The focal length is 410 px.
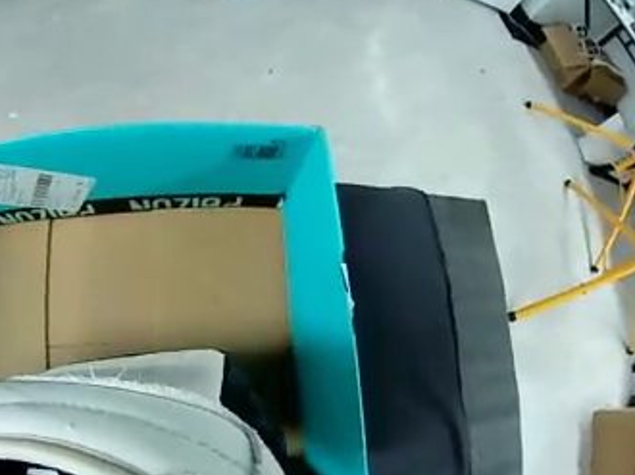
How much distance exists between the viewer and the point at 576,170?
1951mm

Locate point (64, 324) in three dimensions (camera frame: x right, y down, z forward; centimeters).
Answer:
(-25.0, 7.3, 33.8)

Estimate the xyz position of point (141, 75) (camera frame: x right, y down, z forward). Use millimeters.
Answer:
(-665, -678, 1413)

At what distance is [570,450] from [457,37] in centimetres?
219.3

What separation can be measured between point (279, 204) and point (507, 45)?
253.4cm

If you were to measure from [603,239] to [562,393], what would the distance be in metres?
0.95

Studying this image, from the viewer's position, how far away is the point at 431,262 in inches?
18.98

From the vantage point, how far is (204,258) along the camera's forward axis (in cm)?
40.1

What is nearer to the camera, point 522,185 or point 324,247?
point 324,247

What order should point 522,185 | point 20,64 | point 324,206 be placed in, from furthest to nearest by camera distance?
1. point 522,185
2. point 20,64
3. point 324,206

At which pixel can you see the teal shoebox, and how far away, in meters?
(306,277), 0.348 meters

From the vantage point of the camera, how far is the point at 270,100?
1509mm

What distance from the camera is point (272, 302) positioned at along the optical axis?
0.40 metres

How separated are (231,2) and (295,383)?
6.208ft

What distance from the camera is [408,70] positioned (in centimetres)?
180.5

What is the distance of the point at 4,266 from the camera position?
33.6 cm

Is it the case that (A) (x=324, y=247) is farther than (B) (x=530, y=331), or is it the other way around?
(B) (x=530, y=331)

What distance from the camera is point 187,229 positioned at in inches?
16.00
